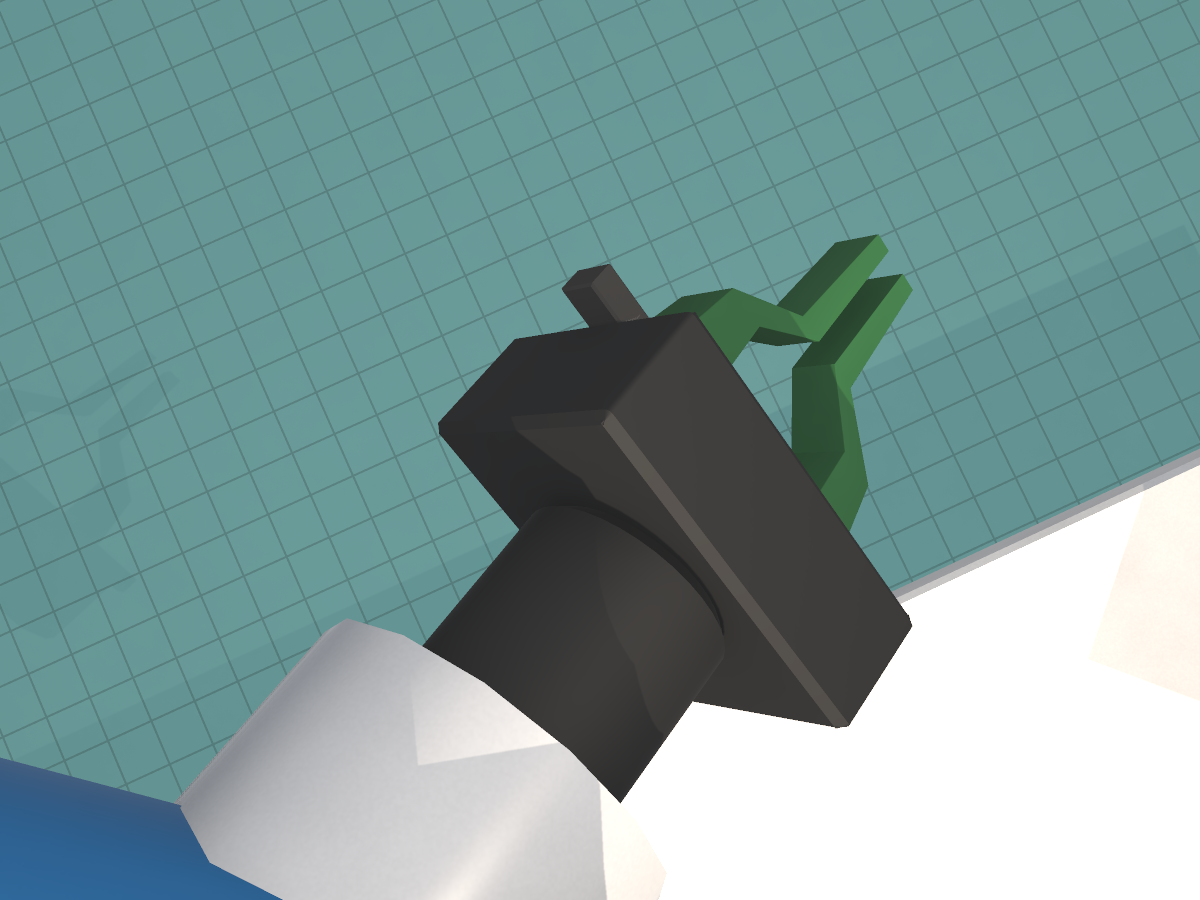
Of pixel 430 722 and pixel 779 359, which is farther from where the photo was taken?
pixel 779 359

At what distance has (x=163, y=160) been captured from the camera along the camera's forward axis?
114.8cm

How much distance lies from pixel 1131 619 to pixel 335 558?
2.559ft

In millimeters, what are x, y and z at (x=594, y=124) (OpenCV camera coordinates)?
(-4, -263, 1150)

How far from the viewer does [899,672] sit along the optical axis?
16.91 inches

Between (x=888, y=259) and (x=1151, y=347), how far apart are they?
220mm

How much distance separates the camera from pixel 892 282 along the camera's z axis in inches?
11.43

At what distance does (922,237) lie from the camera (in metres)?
1.142

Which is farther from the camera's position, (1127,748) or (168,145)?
(168,145)

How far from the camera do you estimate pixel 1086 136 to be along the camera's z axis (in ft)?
3.771

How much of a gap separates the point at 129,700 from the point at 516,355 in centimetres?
93.8

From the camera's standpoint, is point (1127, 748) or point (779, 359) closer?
point (1127, 748)

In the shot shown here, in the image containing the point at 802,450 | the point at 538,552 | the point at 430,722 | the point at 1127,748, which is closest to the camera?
the point at 430,722

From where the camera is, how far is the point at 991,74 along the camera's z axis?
1154mm

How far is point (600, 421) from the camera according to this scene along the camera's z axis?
221 millimetres

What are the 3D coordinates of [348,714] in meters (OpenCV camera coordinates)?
(-0.036, 0.038, 0.206)

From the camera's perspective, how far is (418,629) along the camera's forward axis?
1.113m

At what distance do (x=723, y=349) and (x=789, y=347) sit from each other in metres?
0.887

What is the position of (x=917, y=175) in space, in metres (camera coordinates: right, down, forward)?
(0.255, -0.221, 1.146)

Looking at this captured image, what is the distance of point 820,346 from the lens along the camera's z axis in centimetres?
28.7

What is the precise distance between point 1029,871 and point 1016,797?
2.2 centimetres

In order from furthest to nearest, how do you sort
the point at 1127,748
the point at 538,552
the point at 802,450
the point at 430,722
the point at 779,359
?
1. the point at 779,359
2. the point at 1127,748
3. the point at 802,450
4. the point at 538,552
5. the point at 430,722

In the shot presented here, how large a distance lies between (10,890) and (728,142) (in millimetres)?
1029
